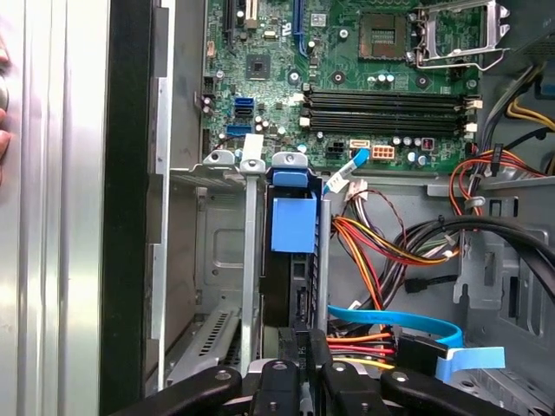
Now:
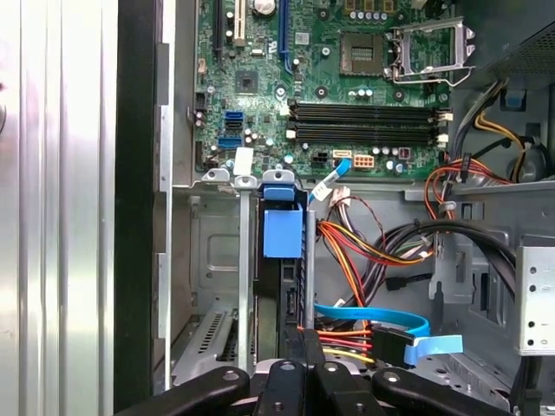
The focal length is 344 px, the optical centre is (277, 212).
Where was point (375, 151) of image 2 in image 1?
[396, 141]
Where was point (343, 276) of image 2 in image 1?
[359, 276]
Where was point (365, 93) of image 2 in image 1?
[386, 78]
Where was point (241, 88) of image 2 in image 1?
[252, 73]
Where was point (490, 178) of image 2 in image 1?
[524, 171]
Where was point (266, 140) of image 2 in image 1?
[278, 129]
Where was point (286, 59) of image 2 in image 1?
[301, 41]
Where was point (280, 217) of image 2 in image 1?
[291, 206]
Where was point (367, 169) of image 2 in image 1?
[386, 161]
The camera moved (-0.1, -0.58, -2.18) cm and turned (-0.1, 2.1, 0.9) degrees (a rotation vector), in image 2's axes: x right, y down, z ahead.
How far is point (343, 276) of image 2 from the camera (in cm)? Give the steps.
Same point in image 1: (359, 276)
Lens distortion: small
Without the rotation = (359, 276) rotated by (0.1, -2.1, -0.9) degrees = (347, 274)
Shift in x = 347 - 343 = 4 px, too small to triangulate
Depth by eye ≈ 34.3 cm
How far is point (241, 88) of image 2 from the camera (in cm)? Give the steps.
Same point in image 1: (252, 73)
Lens distortion: small
Without the rotation = (252, 73) rotated by (0.1, -2.1, -0.9) degrees = (237, 72)
Shift in y = 72 - 88 = -16 px
Pixels from centre = 72 - 212 = -140 px
Depth = (focal length × move down - pixels from centre × move ahead) / shift = (344 × (-0.58) - (-140) × (-2.18)) / (-16) = (-199.52 - 305.2) / (-16) = -504.72 / (-16) = 31.5 cm
